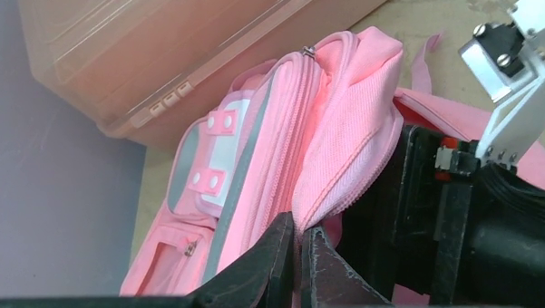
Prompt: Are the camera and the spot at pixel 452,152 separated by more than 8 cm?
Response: yes

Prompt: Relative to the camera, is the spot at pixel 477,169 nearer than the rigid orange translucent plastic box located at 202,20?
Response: yes

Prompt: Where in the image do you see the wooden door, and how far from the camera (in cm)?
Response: I can't tell, because I don't see any wooden door.

